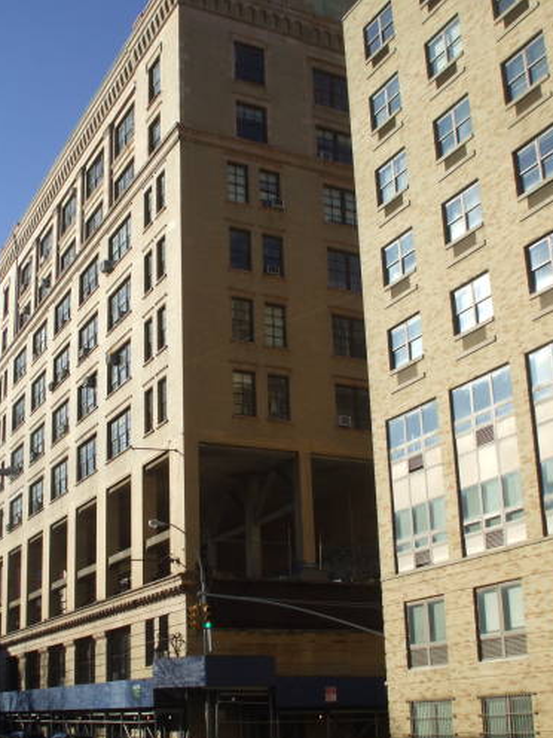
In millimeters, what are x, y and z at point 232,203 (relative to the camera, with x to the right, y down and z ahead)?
(-2247, -8455, 51865)

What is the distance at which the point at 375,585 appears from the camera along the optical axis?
46.8 metres

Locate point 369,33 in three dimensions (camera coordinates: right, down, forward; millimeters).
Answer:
(3510, -12699, 38900)

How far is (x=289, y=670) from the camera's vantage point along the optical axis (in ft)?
144

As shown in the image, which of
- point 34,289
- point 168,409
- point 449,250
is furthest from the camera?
point 34,289

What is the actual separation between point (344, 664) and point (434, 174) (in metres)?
22.8

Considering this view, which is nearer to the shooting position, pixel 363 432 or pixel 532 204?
pixel 532 204

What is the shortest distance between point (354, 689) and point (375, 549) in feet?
37.6

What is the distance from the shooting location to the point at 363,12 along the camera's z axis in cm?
3930

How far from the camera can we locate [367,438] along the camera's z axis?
50637 millimetres

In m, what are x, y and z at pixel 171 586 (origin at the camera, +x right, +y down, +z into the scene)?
(-4.62, 9.60, 44.18)

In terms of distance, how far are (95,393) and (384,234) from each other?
27546 millimetres

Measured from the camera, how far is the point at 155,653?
45.1m

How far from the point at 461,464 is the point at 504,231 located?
7005 mm

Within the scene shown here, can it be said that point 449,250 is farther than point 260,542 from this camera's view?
No

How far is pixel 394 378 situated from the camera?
3420 cm

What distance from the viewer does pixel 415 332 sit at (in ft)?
110

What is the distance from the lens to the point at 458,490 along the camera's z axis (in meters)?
30.4

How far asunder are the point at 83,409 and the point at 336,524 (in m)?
16.6

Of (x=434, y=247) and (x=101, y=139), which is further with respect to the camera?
(x=101, y=139)

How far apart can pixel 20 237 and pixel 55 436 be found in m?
20.9

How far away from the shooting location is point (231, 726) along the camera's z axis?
42.1 m

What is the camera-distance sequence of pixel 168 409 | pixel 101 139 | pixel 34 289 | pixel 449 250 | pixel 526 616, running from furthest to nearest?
pixel 34 289
pixel 101 139
pixel 168 409
pixel 449 250
pixel 526 616
